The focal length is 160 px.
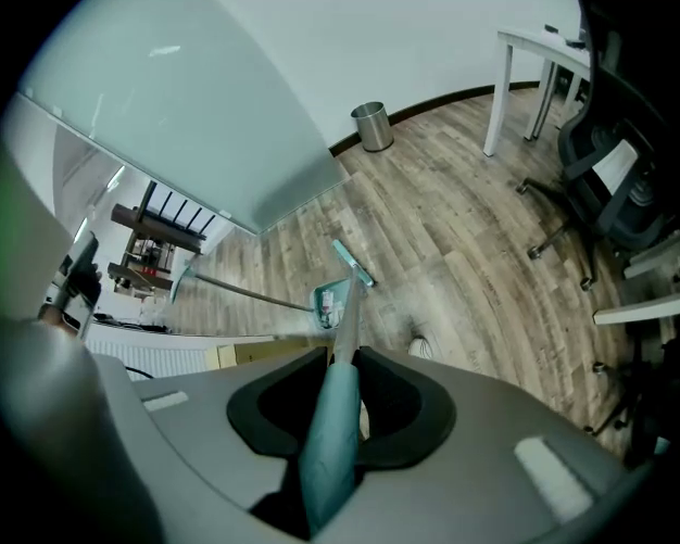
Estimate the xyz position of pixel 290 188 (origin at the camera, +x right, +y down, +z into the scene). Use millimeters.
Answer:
(-341, -572, 1025)

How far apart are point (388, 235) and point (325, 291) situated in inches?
18.05

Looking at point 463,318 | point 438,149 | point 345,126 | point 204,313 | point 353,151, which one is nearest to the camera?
point 463,318

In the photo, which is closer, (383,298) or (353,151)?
(383,298)

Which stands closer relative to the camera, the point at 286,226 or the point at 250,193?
the point at 250,193

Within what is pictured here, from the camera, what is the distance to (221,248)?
1.622 meters

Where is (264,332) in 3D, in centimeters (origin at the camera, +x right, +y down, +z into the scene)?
(-51.9, 41.9, 103.8)

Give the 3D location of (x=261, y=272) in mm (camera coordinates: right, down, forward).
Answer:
(-606, 1, 1193)

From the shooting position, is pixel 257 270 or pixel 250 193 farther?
pixel 257 270

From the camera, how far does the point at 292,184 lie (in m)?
1.001

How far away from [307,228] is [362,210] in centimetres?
39.3

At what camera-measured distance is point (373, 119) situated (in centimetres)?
80.2

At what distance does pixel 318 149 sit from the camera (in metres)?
0.824

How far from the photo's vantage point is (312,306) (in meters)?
0.836

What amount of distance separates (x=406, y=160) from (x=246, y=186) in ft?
3.491

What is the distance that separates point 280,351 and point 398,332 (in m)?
0.538

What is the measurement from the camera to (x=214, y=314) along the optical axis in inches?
54.38

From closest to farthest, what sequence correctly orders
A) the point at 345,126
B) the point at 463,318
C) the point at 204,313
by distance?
the point at 463,318 → the point at 345,126 → the point at 204,313

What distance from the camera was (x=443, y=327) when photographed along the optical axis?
623 millimetres

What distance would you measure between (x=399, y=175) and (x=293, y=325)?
3.725 feet

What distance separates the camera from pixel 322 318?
2.735 ft

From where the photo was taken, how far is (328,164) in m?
0.932

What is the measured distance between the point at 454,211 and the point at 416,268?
0.377 m
